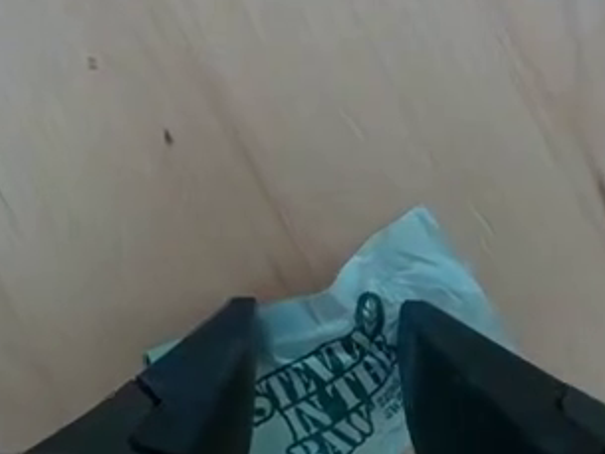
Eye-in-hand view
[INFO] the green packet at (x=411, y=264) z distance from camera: 10 cm
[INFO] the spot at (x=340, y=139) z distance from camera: 9 cm
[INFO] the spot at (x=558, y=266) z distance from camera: 10 cm
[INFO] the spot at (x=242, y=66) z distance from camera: 9 cm
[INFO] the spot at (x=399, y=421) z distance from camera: 10 cm
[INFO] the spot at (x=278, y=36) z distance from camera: 9 cm
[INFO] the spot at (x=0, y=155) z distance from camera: 9 cm
